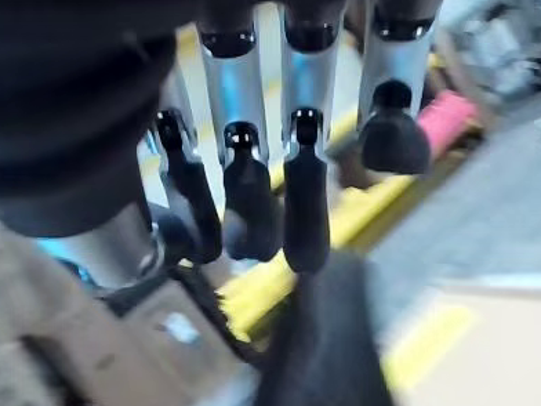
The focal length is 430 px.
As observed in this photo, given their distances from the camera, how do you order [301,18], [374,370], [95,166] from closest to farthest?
1. [95,166]
2. [301,18]
3. [374,370]

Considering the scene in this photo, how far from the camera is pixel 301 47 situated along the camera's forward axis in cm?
12.1

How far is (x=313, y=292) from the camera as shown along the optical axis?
0.15 metres

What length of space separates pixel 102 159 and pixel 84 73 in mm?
18

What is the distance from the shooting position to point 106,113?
0.07m

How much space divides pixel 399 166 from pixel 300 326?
6.0cm

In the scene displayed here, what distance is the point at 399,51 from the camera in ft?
0.39

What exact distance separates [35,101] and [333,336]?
0.364 ft

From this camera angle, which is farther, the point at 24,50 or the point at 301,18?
the point at 301,18

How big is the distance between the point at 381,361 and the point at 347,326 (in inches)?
0.62

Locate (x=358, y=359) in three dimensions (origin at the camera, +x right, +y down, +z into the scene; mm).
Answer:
(27, 49, 135)

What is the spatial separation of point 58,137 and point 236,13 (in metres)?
0.05

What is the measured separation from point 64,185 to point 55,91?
21mm

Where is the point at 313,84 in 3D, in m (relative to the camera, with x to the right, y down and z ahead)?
(0.013, -0.035, 0.130)

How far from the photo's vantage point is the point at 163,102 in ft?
0.50

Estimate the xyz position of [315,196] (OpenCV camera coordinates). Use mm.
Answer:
(13, -2, 131)

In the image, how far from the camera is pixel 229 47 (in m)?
0.12

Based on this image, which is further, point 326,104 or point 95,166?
point 326,104

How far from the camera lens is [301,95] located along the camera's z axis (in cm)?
13.3

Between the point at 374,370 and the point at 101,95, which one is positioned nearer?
the point at 101,95

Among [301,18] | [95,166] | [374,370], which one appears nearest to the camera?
[95,166]

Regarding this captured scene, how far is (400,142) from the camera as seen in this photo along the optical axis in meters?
0.12

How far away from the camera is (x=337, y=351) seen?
13.5cm
